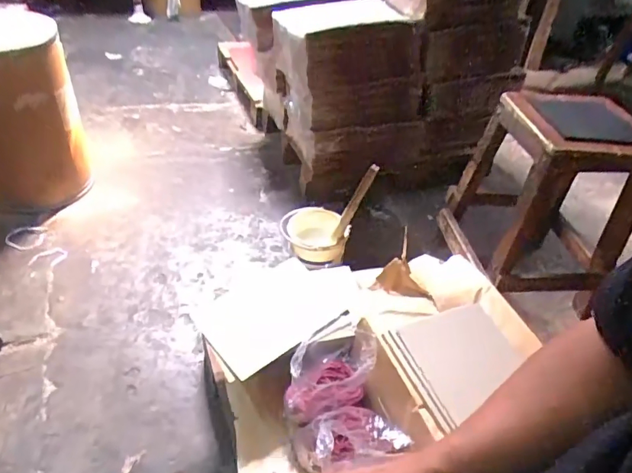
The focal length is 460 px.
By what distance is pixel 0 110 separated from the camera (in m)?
1.50

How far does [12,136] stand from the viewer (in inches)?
61.90

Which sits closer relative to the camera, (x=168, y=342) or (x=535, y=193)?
(x=535, y=193)

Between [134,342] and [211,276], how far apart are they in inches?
12.19

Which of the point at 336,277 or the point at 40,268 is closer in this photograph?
the point at 336,277

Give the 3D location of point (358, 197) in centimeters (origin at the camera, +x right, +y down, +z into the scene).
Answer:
(11.3, -10.2, 120.3)

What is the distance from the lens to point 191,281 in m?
1.40

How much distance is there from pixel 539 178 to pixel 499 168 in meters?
1.07

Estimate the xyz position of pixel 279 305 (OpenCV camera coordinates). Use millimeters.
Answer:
(-105, 197, 1297)

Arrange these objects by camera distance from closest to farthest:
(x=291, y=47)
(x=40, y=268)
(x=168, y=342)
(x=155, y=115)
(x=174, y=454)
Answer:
(x=174, y=454) < (x=168, y=342) < (x=40, y=268) < (x=291, y=47) < (x=155, y=115)

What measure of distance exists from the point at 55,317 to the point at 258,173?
0.92 metres

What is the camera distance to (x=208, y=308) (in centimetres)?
134.1

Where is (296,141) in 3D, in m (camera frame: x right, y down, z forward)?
(-0.076, -0.366, 1.752)

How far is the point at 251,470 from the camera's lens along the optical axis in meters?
0.89

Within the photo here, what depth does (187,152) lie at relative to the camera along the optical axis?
7.005 feet

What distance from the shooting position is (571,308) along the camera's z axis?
4.719 ft

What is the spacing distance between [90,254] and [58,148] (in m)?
0.48

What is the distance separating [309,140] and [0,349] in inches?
43.22

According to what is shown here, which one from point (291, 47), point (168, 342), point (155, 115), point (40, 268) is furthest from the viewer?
point (155, 115)

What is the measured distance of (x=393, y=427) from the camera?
0.84 m

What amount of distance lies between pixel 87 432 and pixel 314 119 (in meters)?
1.17

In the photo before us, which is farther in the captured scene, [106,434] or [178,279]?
[178,279]

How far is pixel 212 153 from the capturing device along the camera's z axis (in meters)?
2.06
